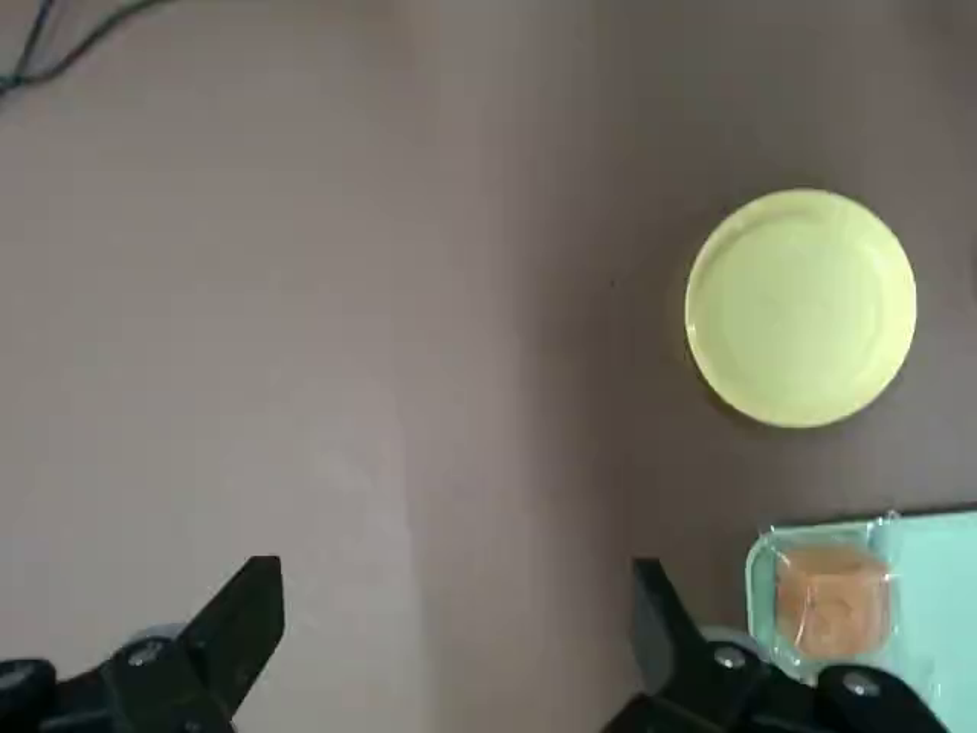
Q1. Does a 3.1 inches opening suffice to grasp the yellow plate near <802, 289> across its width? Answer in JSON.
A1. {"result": false}

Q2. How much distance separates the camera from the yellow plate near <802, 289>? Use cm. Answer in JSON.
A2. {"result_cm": 48.0}

